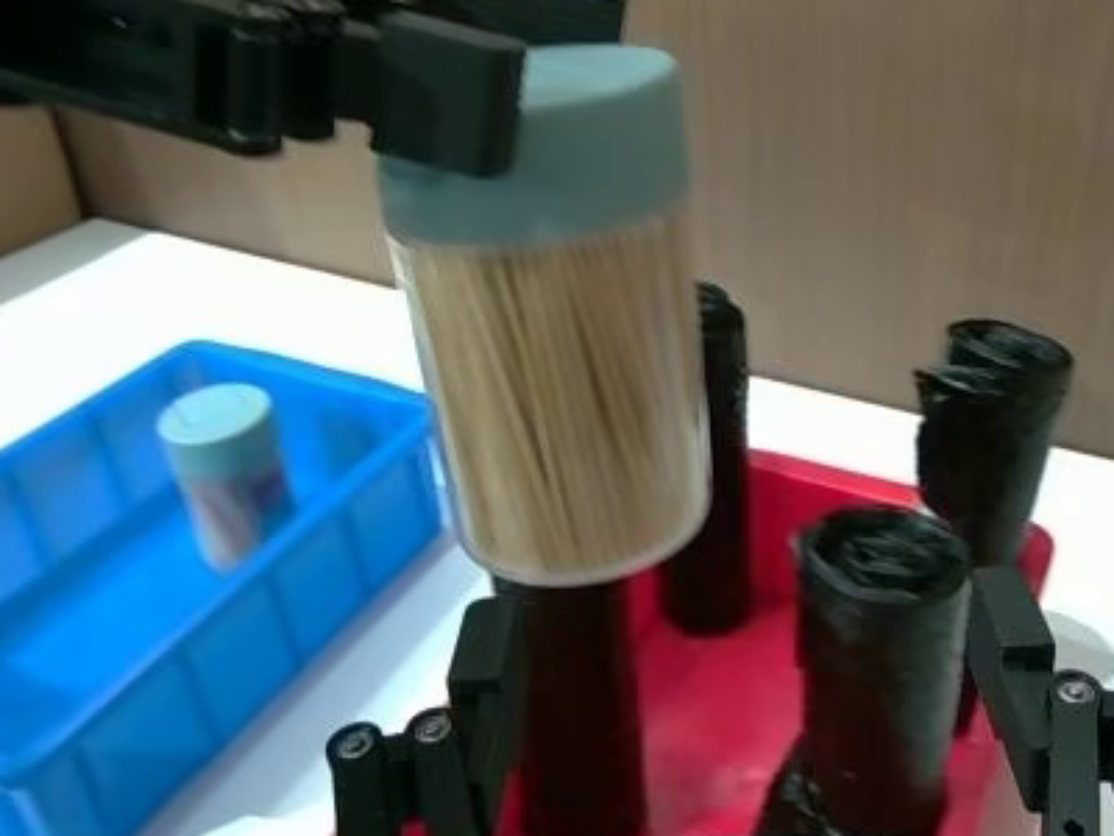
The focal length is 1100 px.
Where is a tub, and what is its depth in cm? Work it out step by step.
Location: (547, 341)
Endpoints: (412, 329), (698, 306)
Size in pixels = √((698 − 412)² + (329 − 306)²) = 287 px
Physical size ≈ 4.6 cm
Distance = focal length × physical size / size in pixels = 1100 × 4.6 / 287 = 17.6 cm
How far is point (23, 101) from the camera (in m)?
0.141
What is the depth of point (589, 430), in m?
0.172
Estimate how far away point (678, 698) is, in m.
0.463
